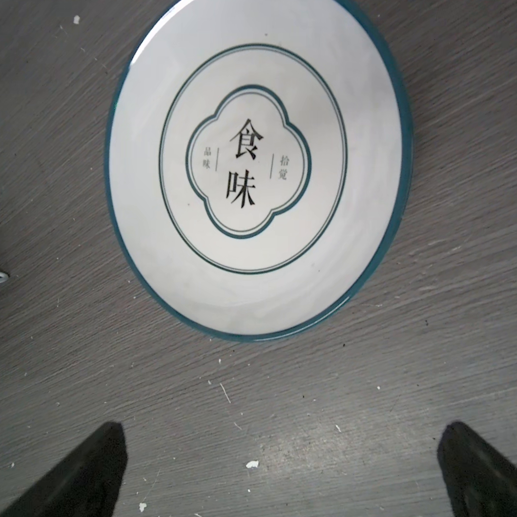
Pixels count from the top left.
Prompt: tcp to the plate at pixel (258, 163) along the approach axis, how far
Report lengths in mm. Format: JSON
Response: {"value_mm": 154}

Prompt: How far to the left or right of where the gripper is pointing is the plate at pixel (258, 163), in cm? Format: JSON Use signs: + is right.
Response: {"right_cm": -2.2}

